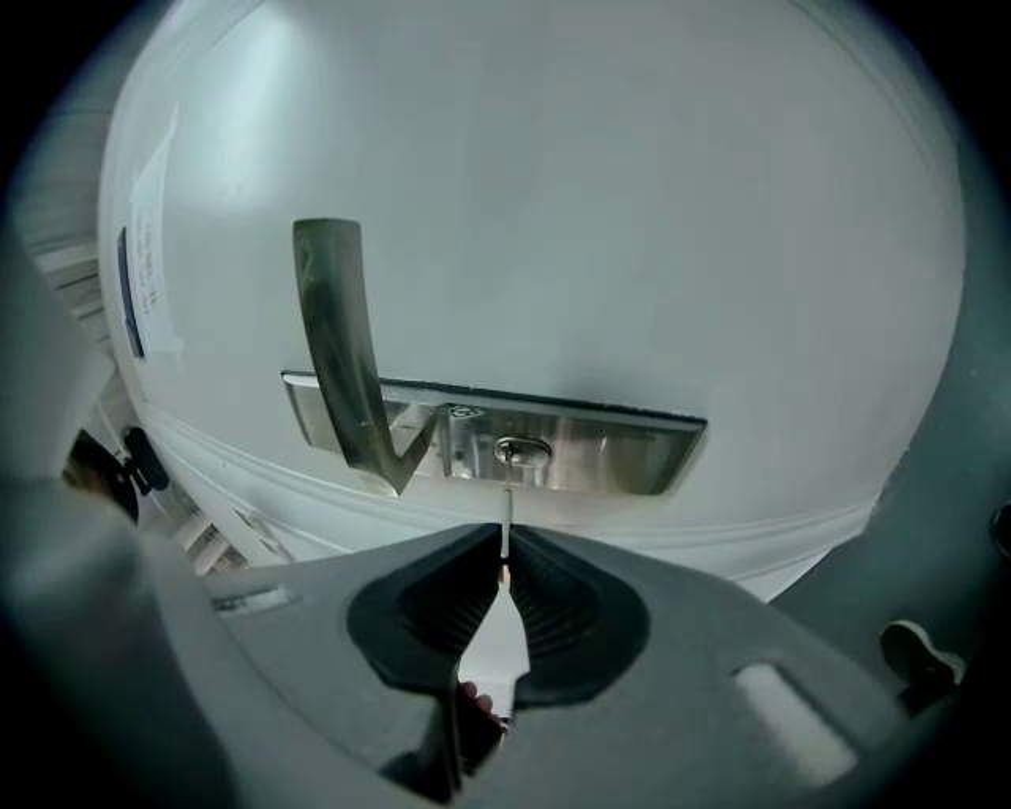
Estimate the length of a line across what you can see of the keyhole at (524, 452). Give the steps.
Physical span ~ 3.6 cm
Endpoints: (495, 452), (552, 452)
Span in the image = 552 - 495 = 57 px
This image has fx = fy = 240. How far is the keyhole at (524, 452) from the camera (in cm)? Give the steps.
Depth = focal length * physical span / span in the image = 240 * 3.6 / 57 = 15.2 cm
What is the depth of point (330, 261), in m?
0.063
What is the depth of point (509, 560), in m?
0.099
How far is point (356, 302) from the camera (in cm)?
7.8
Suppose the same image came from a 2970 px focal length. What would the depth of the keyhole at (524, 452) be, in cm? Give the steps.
Depth = focal length * physical span / span in the image = 2970 * 3.6 / 57 = 187.6 cm
